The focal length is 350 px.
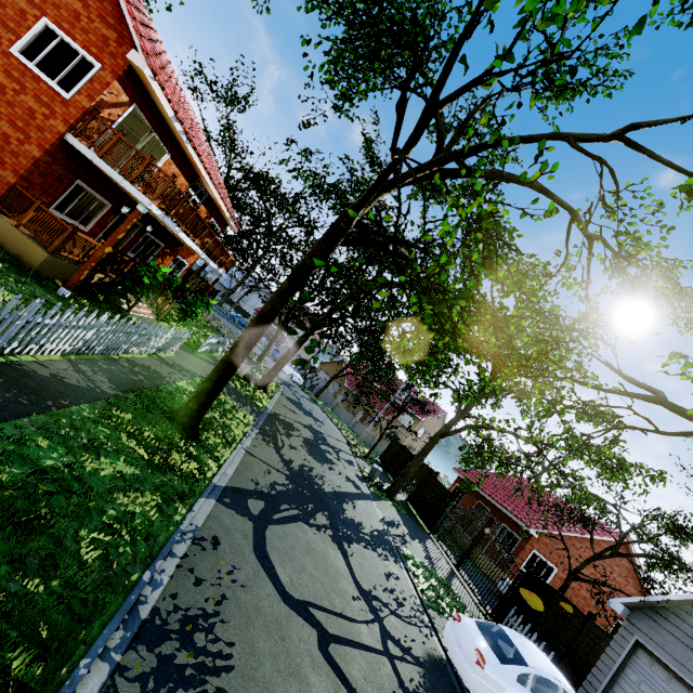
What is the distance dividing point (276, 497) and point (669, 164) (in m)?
11.7

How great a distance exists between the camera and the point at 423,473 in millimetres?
32531

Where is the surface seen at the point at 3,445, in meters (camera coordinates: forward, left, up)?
(4.44, 4.39, -1.27)

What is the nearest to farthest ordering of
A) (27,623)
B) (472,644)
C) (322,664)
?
(27,623) → (322,664) → (472,644)

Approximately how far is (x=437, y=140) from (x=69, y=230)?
431 inches

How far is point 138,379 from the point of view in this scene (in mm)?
9141

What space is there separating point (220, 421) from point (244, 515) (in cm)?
432

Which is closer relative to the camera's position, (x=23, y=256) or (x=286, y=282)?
(x=286, y=282)

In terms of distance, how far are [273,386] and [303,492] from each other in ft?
49.2

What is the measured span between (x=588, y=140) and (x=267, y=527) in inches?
439

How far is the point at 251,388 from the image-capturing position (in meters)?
19.0

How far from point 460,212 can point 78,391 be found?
742 cm

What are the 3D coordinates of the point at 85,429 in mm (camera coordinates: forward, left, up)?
(5883, 4440, -1406)

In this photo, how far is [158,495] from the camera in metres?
5.84

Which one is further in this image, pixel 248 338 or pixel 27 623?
pixel 248 338

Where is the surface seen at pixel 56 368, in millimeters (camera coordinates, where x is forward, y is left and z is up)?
(6820, 5701, -437)

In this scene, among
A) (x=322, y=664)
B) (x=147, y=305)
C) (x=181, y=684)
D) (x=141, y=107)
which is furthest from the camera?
(x=147, y=305)

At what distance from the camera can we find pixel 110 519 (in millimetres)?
4742

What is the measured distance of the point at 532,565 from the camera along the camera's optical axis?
41.8 feet

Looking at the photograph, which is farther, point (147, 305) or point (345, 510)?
point (147, 305)

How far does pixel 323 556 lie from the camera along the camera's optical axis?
828 cm

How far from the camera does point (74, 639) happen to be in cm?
329

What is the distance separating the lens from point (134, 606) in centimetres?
399
